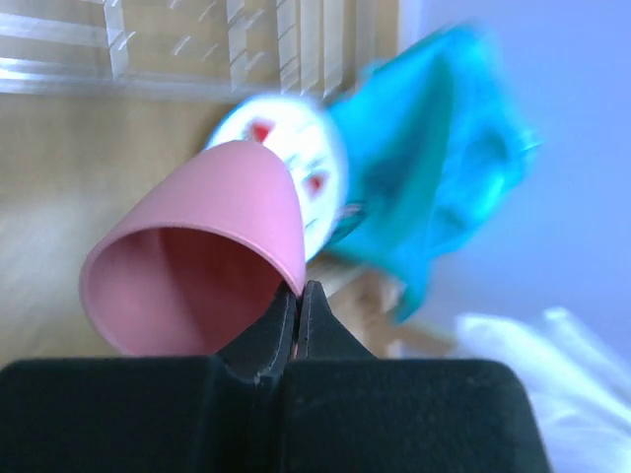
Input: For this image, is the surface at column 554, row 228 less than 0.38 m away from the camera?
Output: nope
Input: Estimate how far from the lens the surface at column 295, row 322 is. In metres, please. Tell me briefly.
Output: 0.109 m, roughly.
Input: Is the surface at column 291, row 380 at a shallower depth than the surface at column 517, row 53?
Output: yep
